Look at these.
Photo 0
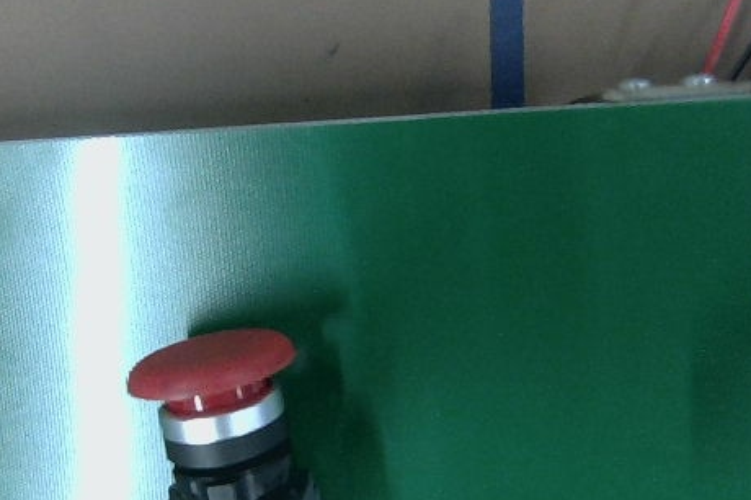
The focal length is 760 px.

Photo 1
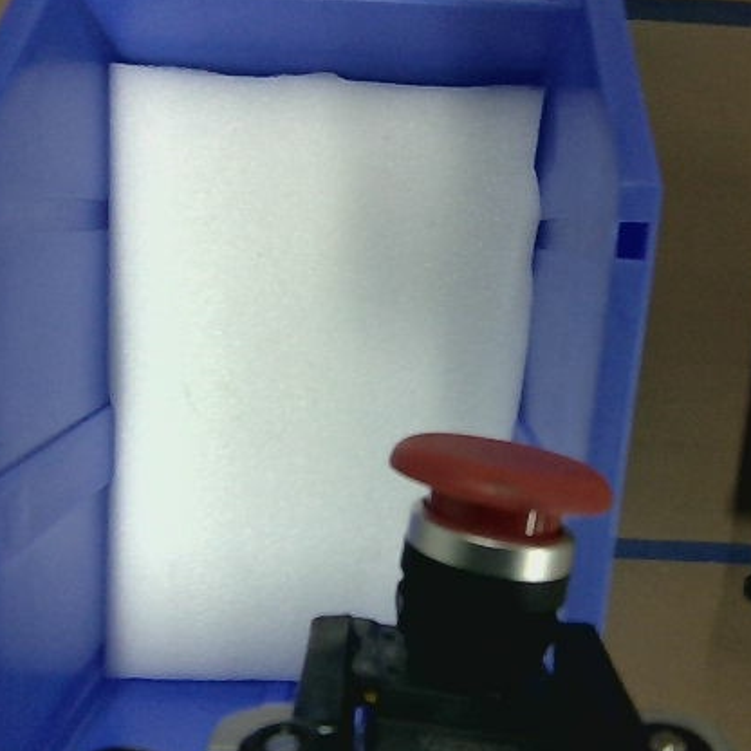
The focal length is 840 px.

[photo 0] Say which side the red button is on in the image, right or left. left
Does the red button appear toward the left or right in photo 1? right
